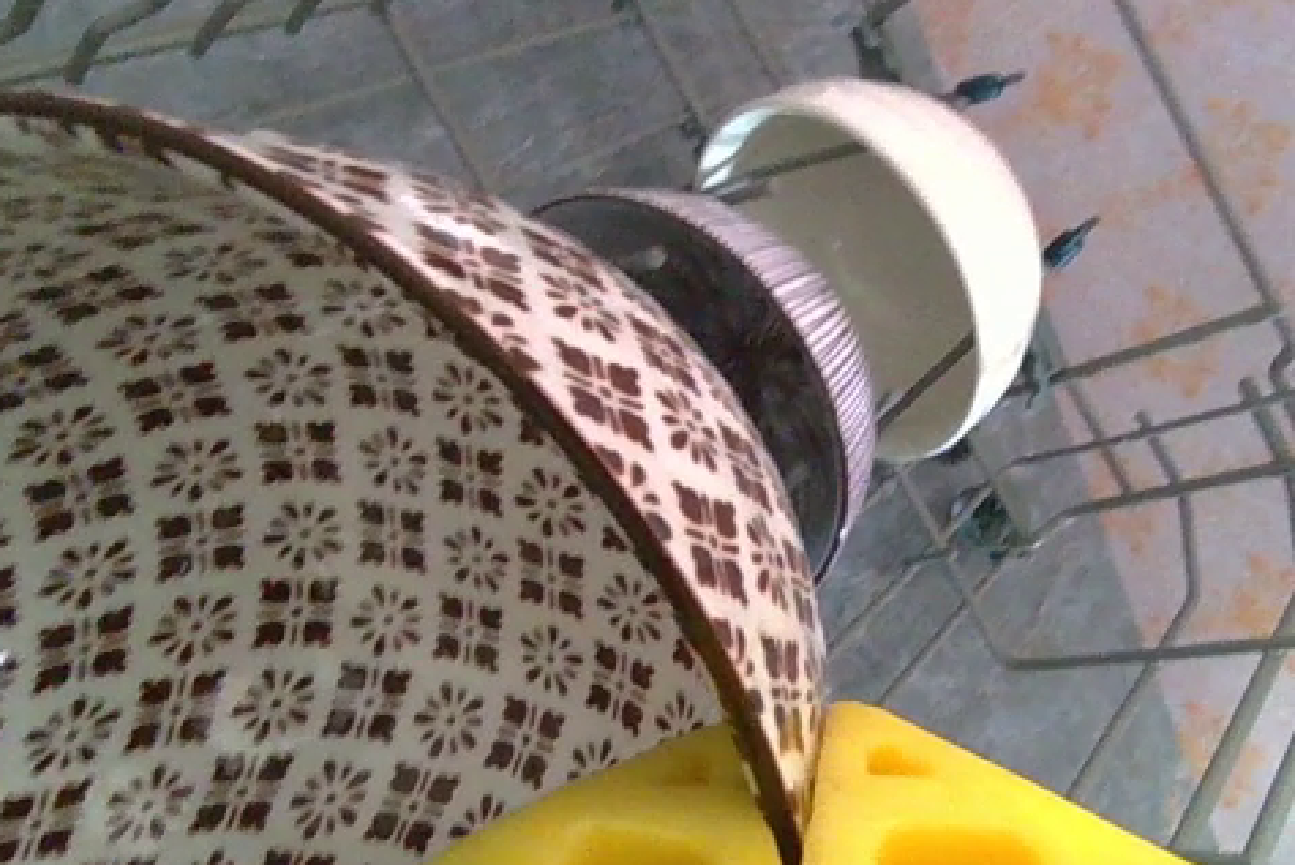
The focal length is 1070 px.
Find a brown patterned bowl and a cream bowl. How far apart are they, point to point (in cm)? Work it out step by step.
Brown patterned bowl: at (303, 568), depth ≈ 14.8 cm
Cream bowl: at (903, 241), depth ≈ 30.2 cm
Offset in the image plane ≈ 11.7 cm
Depth offset = 30.2 − 14.8 = 15.4 cm
Total distance = √(offset in the image plane² + depth offset²) = √(11.7² + 15.4²) = 19.3 cm
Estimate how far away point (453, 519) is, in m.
0.15
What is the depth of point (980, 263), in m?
0.27
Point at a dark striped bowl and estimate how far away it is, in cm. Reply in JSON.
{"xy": [753, 364], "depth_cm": 22.8}
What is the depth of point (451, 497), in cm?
14.8
